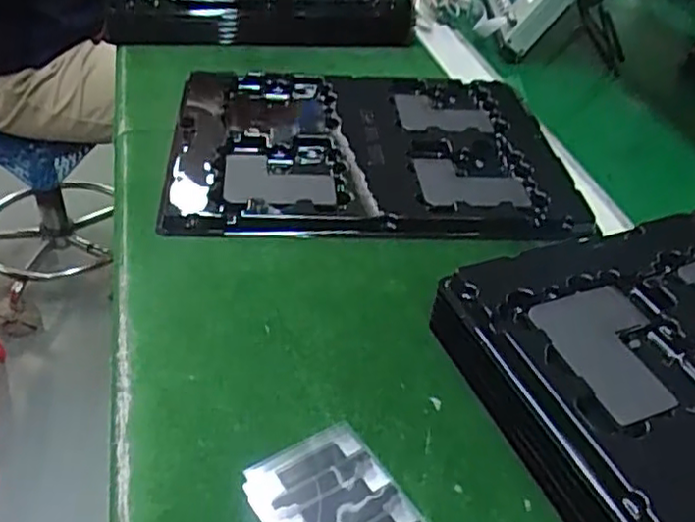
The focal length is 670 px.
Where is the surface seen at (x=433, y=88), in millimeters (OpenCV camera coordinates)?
(77, -155, 602)

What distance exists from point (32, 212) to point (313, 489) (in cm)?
129.6

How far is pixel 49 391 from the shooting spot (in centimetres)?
151.5

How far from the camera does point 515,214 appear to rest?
18.28 inches

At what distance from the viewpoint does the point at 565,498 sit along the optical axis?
11.60 inches

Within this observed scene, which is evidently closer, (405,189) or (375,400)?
(375,400)

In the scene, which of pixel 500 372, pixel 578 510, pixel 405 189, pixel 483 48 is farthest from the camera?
pixel 483 48

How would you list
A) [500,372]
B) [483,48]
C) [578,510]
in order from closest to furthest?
[578,510], [500,372], [483,48]

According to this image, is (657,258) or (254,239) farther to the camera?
(254,239)

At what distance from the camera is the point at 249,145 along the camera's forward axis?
0.505 m

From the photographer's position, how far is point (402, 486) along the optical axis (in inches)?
12.08

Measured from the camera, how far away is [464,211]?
1.522 feet

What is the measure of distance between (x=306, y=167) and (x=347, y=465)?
25.4 cm

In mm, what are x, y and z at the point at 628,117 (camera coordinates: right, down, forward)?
(308, -157, 734)

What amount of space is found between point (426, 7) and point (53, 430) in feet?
4.246

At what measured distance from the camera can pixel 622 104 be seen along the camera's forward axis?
719mm

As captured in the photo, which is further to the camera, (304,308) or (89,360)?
(89,360)

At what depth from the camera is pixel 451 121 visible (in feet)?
1.854

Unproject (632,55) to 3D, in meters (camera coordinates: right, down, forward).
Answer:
(0.286, -0.206, 0.673)

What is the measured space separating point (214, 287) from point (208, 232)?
0.167 feet

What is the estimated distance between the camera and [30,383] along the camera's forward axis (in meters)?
1.500

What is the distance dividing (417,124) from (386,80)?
0.292ft

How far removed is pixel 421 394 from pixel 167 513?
136 millimetres
